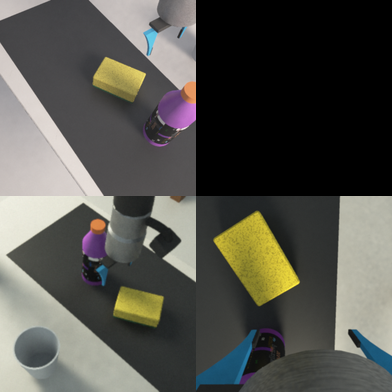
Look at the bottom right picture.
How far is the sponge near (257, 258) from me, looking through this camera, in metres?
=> It's 0.227 m away.
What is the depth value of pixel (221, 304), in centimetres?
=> I'd estimate 28.0 cm.
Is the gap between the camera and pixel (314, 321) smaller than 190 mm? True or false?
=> False
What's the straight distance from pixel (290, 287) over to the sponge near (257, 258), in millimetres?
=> Around 57 mm.
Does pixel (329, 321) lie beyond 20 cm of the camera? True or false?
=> True
